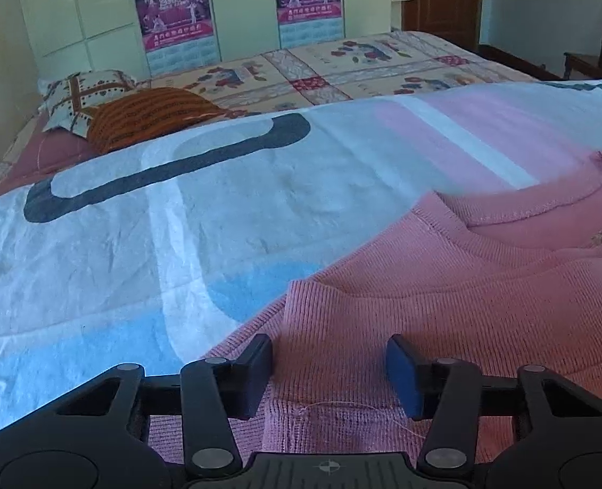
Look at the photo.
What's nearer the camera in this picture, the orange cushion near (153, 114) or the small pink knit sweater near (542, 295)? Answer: small pink knit sweater
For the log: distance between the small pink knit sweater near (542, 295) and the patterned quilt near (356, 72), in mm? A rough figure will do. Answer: 1324
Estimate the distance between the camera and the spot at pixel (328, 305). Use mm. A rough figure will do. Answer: 158
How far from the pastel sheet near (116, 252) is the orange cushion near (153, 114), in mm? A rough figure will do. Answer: 909
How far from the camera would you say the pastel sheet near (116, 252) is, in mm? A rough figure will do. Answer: 225
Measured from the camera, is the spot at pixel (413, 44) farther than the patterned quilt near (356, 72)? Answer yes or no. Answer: yes
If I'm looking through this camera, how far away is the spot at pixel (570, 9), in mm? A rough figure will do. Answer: 2016
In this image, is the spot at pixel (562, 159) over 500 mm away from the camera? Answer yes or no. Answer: no
